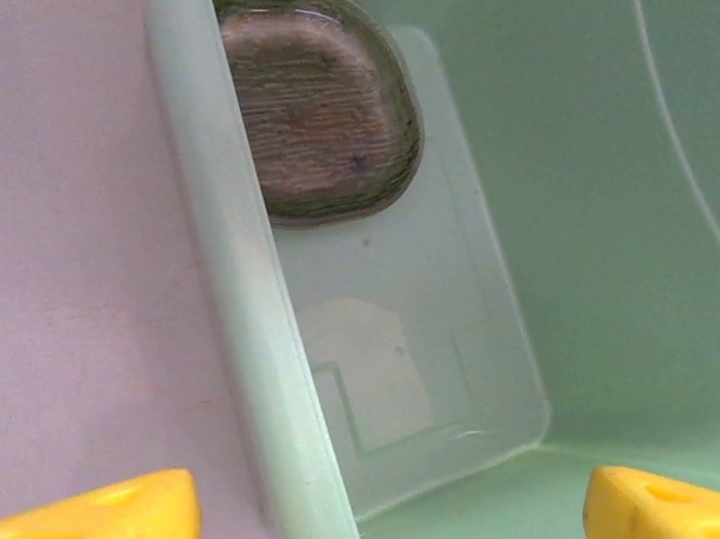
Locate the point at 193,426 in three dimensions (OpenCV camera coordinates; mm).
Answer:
(-85, 80, 278)

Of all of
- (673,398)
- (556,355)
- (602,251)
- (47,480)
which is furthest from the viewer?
(556,355)

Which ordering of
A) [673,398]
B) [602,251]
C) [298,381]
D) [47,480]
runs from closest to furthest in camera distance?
[298,381] → [47,480] → [673,398] → [602,251]

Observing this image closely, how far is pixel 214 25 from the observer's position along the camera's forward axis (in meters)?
0.13

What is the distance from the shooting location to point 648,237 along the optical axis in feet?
0.94

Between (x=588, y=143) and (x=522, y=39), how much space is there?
3.22 inches

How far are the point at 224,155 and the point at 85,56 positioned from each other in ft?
0.79

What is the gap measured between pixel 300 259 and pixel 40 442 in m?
0.16

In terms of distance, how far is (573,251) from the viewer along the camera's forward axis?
1.076ft

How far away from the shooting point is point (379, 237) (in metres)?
0.35

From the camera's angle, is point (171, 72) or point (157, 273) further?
point (157, 273)

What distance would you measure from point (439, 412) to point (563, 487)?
86mm

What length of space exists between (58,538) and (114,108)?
0.28 meters

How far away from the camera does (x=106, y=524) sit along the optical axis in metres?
0.07

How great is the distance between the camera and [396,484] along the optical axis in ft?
1.02

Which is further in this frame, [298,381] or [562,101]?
[562,101]

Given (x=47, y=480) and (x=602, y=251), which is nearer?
(x=47, y=480)

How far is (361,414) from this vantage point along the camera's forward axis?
31.3cm

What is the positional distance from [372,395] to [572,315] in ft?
0.44

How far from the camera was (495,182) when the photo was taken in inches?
14.78

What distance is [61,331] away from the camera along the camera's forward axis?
267 mm

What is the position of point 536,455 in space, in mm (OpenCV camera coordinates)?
(112, 118, 338)

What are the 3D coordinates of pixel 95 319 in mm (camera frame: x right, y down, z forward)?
(-131, 25, 274)
